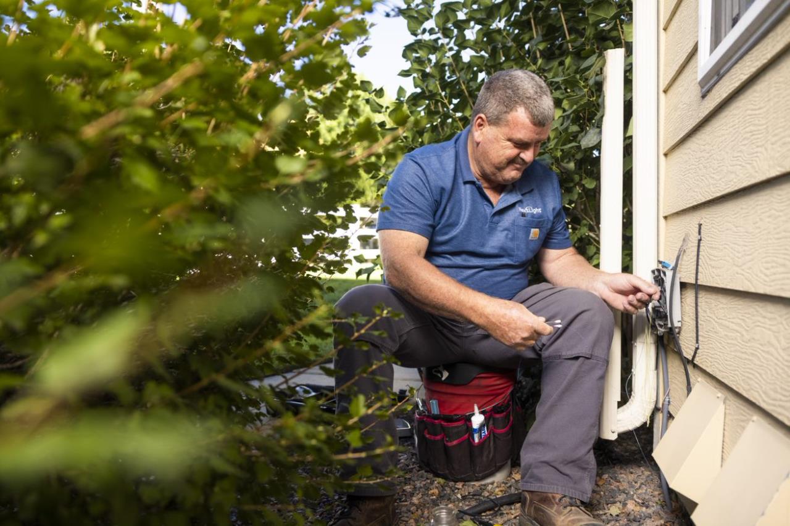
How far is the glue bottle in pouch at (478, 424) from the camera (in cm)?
228.3
